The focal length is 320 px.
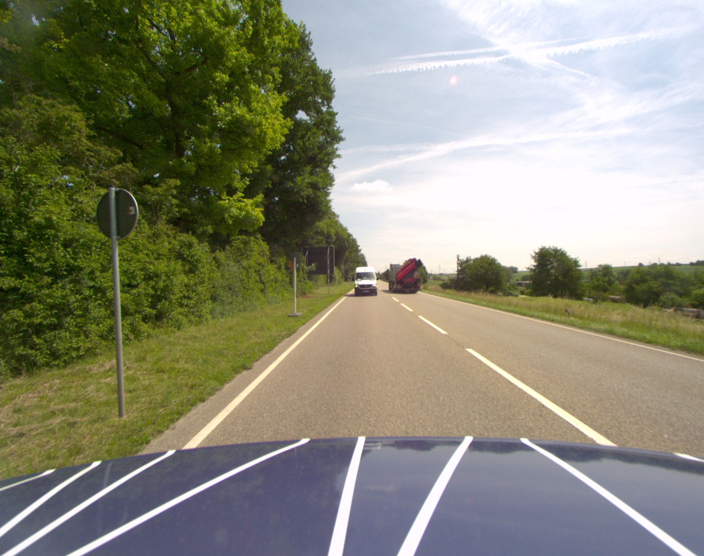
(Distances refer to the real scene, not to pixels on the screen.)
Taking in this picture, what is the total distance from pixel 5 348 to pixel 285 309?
11433 mm

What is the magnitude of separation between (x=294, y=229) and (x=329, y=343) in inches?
764

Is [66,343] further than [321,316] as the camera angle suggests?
No

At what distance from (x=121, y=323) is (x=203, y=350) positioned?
198 cm

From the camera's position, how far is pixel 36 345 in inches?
204

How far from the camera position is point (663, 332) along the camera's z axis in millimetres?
9422

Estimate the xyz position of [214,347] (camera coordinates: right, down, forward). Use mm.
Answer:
(-3256, 1668, 7693)

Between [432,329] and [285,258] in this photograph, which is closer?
[432,329]

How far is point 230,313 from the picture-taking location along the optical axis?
1214 cm

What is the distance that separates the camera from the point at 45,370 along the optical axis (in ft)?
17.3

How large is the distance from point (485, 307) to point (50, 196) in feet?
57.2

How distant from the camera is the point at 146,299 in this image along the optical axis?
7.84 m

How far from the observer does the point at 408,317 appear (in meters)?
12.8

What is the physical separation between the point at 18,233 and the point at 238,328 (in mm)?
5566

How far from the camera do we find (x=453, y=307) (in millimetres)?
17303

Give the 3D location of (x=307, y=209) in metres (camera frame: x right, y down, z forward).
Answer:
(-3.52, -5.47, 25.50)

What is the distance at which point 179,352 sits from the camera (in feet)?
23.0

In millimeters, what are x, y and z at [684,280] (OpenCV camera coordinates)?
(79721, 569, 73013)

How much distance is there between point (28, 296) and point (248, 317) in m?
7.58

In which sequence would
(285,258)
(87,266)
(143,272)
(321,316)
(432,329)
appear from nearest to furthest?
(87,266), (143,272), (432,329), (321,316), (285,258)

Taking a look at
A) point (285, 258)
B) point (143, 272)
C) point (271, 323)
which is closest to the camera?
point (143, 272)

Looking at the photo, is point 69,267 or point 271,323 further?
point 271,323

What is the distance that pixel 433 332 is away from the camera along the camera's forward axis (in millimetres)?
9322
